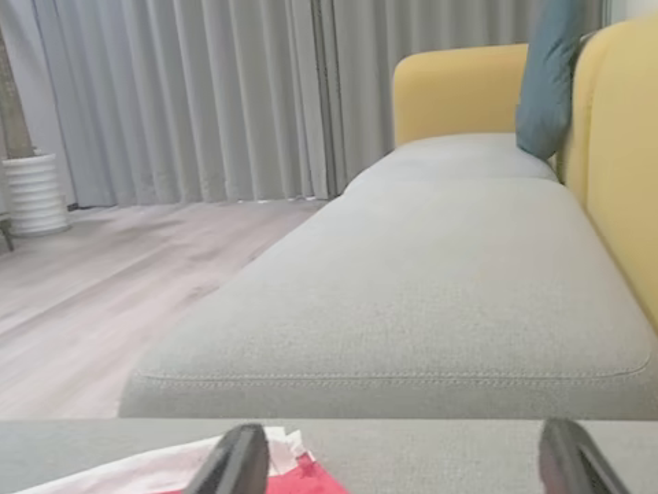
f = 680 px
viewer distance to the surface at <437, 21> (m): 3.69
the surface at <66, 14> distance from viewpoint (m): 4.10
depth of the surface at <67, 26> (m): 4.12
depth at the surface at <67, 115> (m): 4.23
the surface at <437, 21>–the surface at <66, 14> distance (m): 2.01
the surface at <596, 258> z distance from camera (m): 0.88
